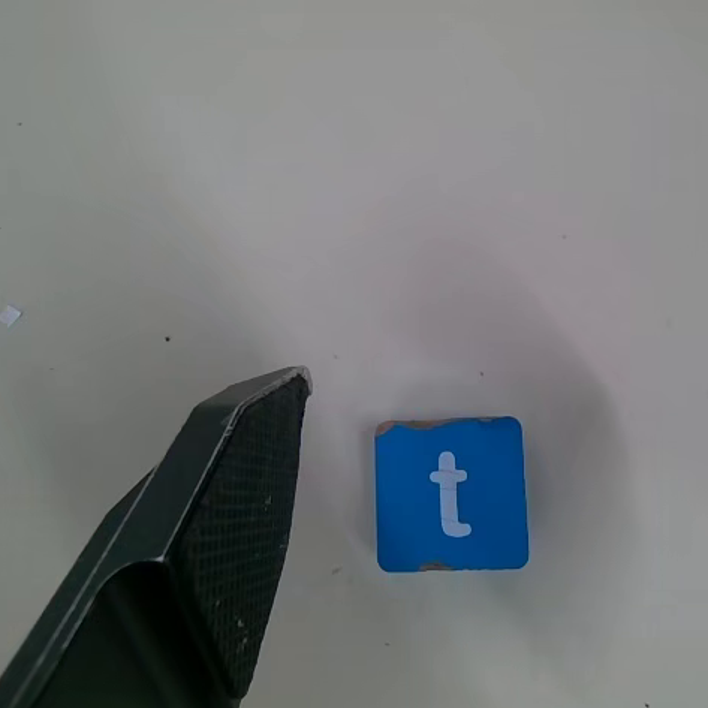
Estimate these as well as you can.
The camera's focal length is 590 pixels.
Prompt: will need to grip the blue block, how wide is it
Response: About 1.1 inches

